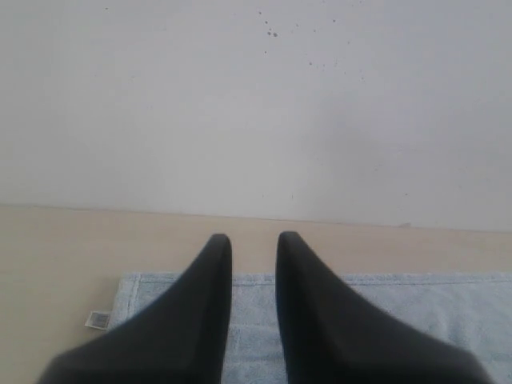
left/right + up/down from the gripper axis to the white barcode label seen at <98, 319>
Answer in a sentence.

You'd move 6.5 in to the left and 8.6 in down.

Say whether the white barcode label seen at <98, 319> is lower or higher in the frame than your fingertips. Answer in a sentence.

The white barcode label seen at <98, 319> is lower in the frame.

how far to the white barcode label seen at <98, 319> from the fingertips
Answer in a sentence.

It measures 14.3 in.

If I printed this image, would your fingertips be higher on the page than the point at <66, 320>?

Yes.

